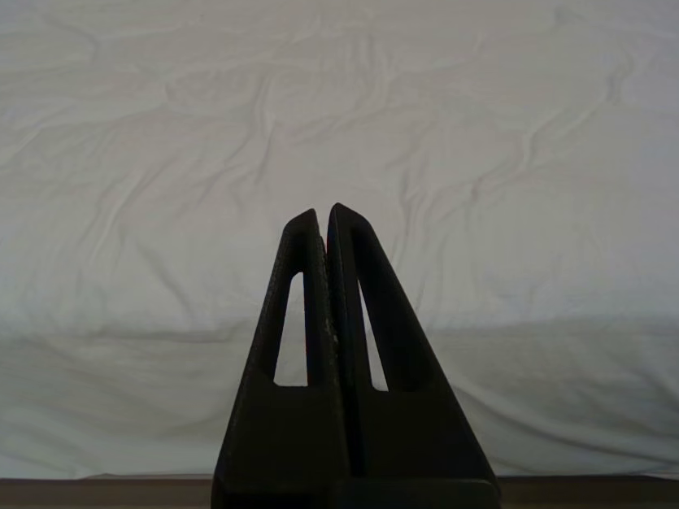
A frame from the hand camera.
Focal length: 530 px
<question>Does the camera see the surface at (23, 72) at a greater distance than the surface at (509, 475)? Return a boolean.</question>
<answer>true</answer>
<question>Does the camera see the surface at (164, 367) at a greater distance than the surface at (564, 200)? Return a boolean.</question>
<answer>false</answer>
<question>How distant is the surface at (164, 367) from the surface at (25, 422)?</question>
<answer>Somewhere around 7.5 inches.</answer>
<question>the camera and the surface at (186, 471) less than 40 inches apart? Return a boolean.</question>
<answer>true</answer>
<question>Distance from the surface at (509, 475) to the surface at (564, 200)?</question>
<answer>It comes to 11.5 inches.</answer>
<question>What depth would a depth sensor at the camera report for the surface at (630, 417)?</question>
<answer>20.9 inches or so.</answer>
